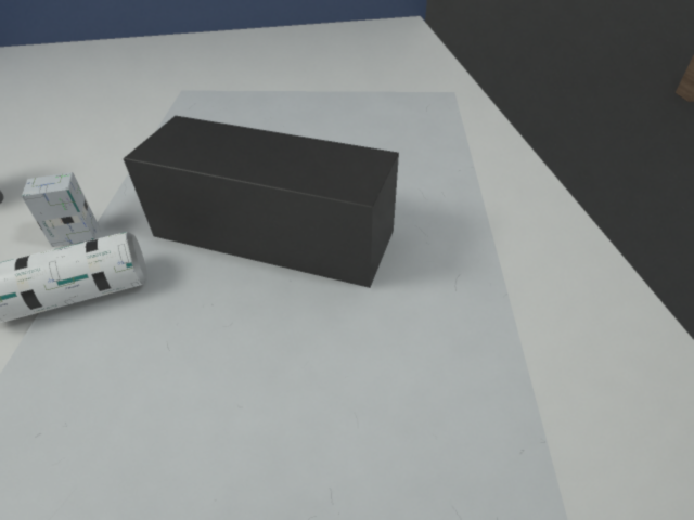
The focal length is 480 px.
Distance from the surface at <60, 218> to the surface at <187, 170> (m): 0.16
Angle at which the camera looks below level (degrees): 44
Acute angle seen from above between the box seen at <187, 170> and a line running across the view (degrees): 19
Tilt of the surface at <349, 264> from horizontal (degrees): 90
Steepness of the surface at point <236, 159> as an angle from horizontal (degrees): 0
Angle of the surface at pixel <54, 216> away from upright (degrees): 0
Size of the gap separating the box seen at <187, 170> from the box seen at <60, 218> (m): 0.06
